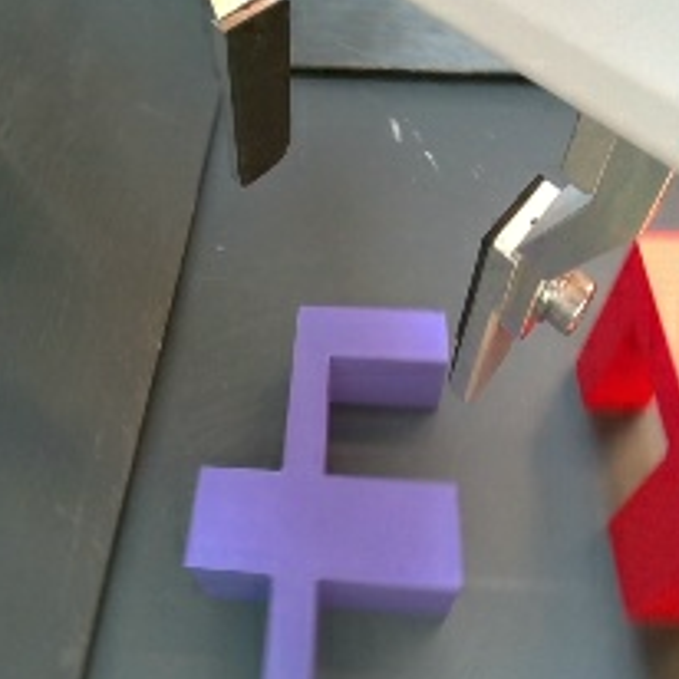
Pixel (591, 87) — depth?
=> about 6.3 cm
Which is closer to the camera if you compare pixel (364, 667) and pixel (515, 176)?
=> pixel (364, 667)
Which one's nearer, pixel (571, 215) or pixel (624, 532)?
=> pixel (571, 215)
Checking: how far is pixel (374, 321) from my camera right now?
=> about 23.5 cm
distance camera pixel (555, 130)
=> about 34.0 cm
